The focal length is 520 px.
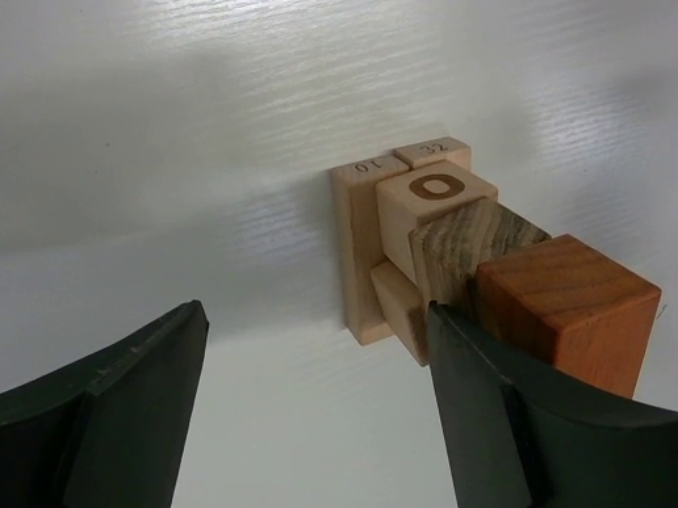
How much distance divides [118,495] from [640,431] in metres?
0.087

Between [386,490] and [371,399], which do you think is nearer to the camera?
[371,399]

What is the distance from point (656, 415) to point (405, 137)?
14.0cm

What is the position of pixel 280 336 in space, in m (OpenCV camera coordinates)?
(-0.024, 0.034, 0.210)

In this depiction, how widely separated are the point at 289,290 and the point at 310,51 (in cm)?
8.8

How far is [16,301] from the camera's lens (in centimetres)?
16.2

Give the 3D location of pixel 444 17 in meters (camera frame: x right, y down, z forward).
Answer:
(0.036, -0.081, 0.174)

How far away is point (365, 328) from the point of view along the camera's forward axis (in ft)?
0.689

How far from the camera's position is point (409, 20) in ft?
0.556

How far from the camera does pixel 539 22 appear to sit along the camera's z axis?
0.620ft

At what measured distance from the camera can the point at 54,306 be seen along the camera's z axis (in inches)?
6.62

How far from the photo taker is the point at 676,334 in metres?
0.338

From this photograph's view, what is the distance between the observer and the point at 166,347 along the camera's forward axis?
0.384 feet

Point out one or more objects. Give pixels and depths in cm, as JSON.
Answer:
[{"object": "tower", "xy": [463, 251], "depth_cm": 13.8}]

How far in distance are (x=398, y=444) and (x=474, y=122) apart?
17.2 cm

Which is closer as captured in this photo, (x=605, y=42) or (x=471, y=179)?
(x=471, y=179)

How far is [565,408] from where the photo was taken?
0.072m

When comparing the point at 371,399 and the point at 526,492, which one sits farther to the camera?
the point at 371,399
